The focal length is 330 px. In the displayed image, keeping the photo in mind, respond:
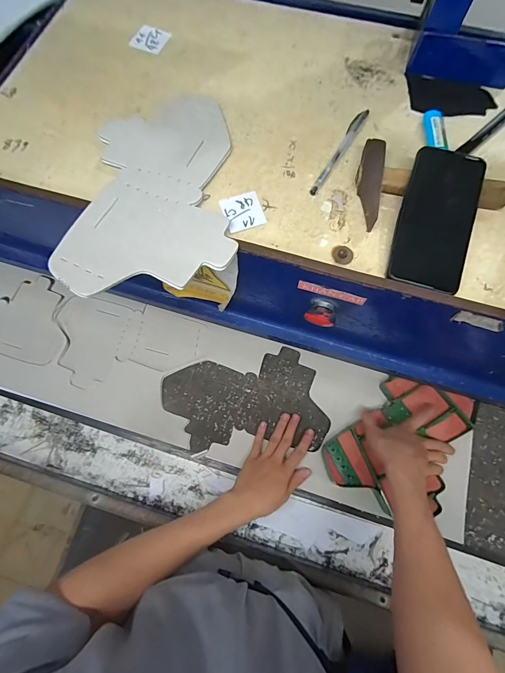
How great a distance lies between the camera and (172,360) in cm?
63.6

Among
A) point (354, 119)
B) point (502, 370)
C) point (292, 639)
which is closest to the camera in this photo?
point (292, 639)

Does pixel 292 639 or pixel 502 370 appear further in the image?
pixel 502 370

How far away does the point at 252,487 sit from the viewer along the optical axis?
0.50 metres

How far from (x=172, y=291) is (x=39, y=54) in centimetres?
37.8

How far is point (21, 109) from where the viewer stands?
438mm

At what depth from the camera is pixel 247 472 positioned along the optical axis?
52.6 centimetres

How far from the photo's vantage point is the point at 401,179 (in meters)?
0.38

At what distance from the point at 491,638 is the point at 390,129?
0.77 metres

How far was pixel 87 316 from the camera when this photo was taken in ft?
2.17

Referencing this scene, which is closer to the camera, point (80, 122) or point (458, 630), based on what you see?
point (458, 630)

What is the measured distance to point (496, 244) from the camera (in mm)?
373

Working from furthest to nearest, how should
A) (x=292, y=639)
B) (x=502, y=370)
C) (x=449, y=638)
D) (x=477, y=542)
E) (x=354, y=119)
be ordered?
(x=477, y=542), (x=502, y=370), (x=354, y=119), (x=292, y=639), (x=449, y=638)

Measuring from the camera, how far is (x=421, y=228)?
353 mm

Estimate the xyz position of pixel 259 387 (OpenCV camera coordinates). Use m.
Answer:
(0.014, 0.097, 0.621)

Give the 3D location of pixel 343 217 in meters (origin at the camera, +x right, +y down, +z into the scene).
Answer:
(0.106, -0.139, 0.384)

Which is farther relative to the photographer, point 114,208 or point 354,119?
point 354,119

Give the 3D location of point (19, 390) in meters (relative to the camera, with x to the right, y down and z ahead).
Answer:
(-0.445, 0.103, 0.627)

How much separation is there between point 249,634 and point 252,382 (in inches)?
14.76

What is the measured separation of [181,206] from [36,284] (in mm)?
483

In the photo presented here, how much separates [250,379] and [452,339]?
341 millimetres

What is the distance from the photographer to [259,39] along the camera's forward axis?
0.48 m

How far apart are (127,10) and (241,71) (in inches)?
8.19
